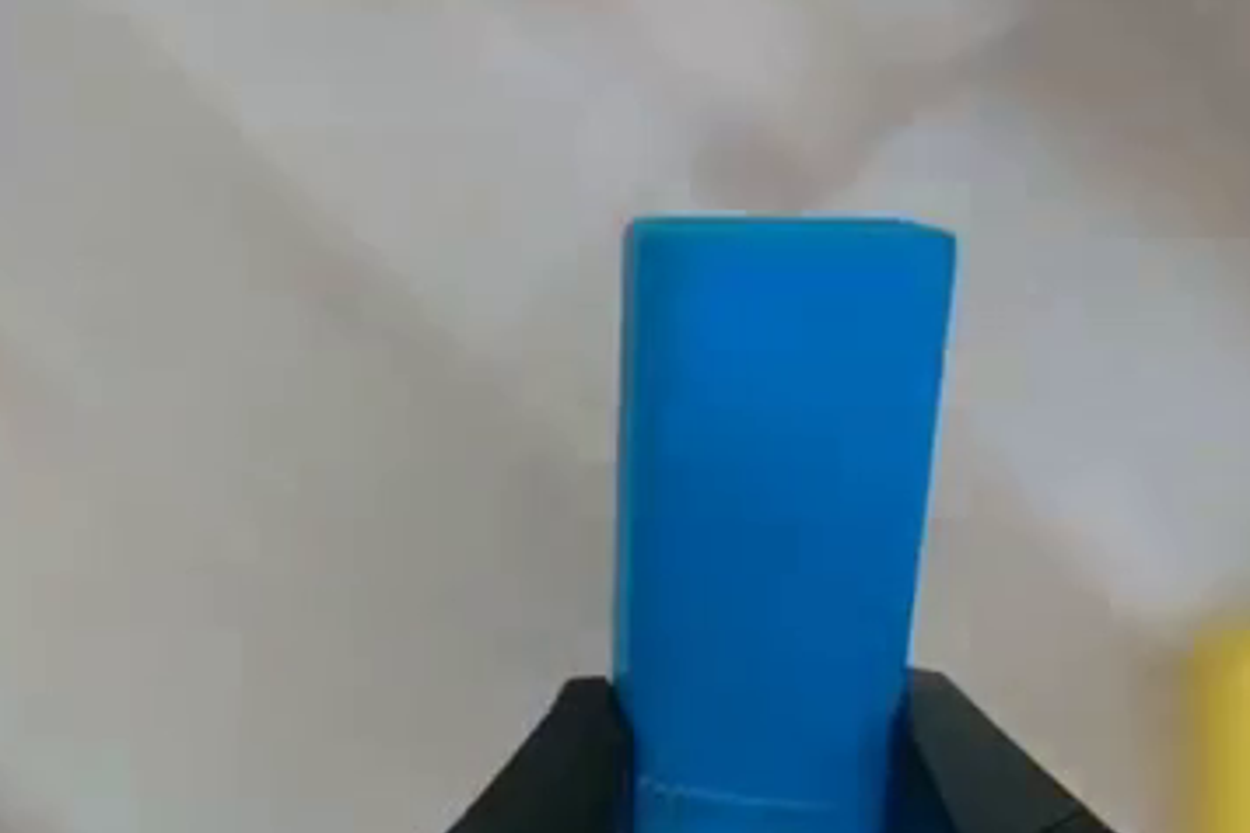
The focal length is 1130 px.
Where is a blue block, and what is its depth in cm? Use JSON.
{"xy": [793, 306], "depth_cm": 8.5}
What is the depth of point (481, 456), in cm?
17.1
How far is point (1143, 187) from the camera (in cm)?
17.0
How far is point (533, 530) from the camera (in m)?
0.173
